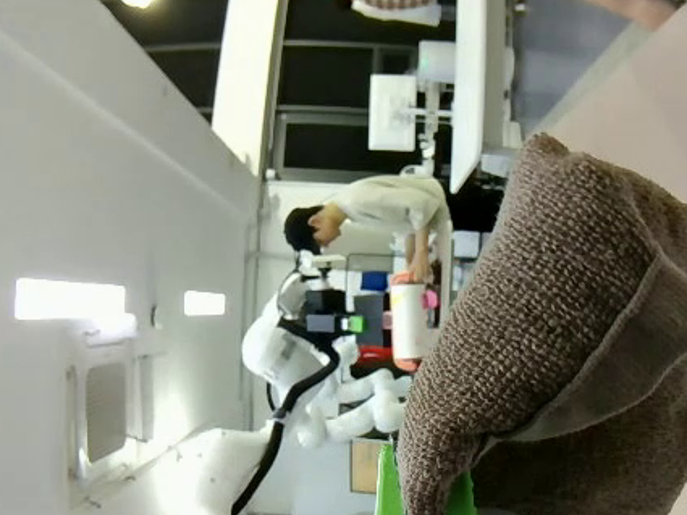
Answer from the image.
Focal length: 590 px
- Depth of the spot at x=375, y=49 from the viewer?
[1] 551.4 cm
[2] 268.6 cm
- [1]
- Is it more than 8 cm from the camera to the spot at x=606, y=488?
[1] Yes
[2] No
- [1]
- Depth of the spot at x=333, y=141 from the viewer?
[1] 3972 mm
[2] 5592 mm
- [2]
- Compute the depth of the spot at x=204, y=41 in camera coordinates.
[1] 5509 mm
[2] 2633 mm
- [1]
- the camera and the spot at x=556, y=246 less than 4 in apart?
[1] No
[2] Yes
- [1]
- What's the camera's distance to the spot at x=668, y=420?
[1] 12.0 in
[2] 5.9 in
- [2]
